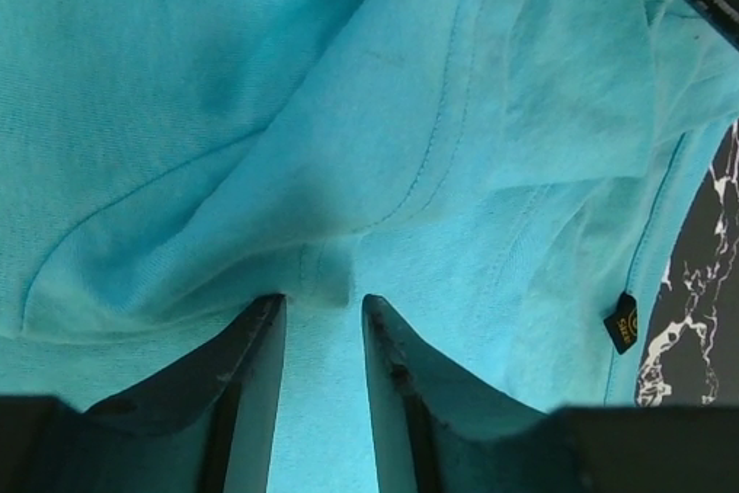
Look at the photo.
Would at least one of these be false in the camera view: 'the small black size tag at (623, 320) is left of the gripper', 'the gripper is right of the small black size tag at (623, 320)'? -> Yes.
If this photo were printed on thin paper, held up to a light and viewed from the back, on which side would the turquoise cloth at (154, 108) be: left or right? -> Right.
